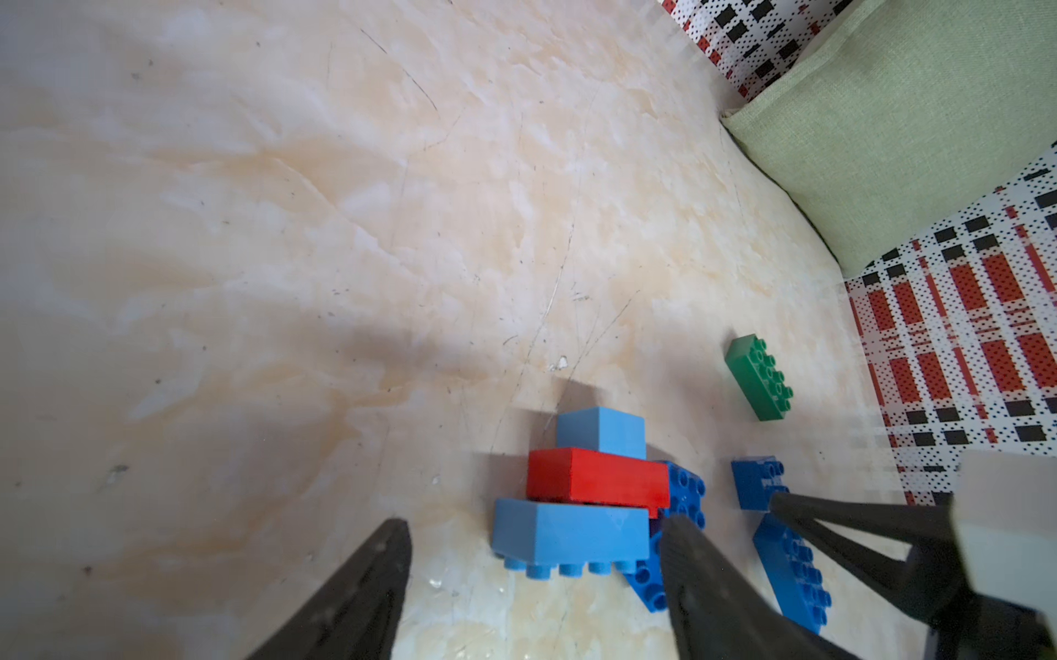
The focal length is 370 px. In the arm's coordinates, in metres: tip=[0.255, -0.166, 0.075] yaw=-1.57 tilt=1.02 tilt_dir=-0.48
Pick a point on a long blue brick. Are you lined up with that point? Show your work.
Long blue brick: pixel (545, 537)
Where the gripper would land if it went straight down: (432, 521)
Offset right in the image ≈ 0.031 m
Offset up in the image ≈ -0.004 m
Image right, in the arm's axes = (cos(yaw), sin(yaw)) = (cos(-1.57), sin(-1.57)) = (0.001, -1.000)
Image up, in the arm's axes = (-sin(yaw), cos(yaw)) = (1.000, 0.001)
Move = offset right · image right + offset up · image up = 0.031 · (0.001, -1.000) + (-0.004) · (1.000, 0.001) = (-0.004, -0.031) m
New position = tip + move = (0.255, -0.166) + (-0.004, -0.031) = (0.251, -0.197) m
Distance to move = √((-0.004)² + (-0.031)²) = 0.031 m
Lined up (within 0.02 m)? 0.031 ≥ 0.02, so no
